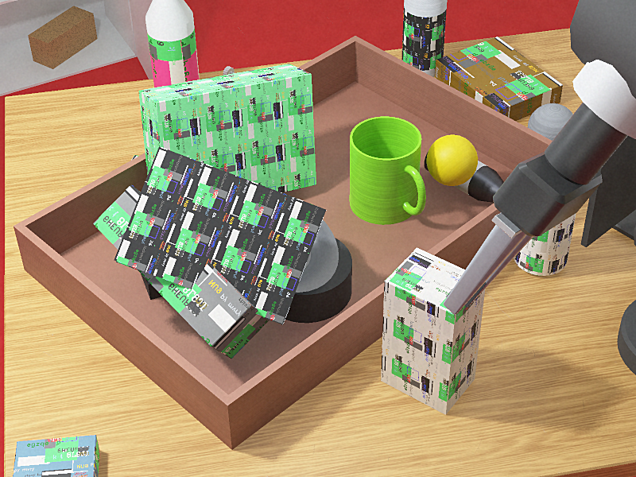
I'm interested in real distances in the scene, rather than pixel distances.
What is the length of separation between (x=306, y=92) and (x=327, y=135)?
0.17 meters

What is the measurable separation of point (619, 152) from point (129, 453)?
24.91 inches

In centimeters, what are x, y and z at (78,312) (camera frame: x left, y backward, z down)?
(29.0, -141.8, 8.9)

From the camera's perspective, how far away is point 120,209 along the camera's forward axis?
4.503ft

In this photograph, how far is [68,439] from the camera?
125.5 cm

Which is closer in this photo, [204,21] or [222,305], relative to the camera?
[222,305]

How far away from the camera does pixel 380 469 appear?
1253 millimetres

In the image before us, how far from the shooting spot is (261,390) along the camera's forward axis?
49.57 inches

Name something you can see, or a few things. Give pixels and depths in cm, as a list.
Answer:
- book (220, 231): 133.2 cm

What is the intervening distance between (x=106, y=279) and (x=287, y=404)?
310 mm

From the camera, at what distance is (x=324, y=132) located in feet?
5.54

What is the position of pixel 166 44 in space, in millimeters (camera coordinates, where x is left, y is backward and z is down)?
(214, -1654, -274)

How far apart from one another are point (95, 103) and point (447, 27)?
193.8cm

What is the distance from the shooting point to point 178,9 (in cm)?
163.6

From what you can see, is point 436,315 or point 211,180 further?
point 211,180

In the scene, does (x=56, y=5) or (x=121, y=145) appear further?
(x=56, y=5)

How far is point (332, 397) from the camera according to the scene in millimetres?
1327

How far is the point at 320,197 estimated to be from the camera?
62.27 inches
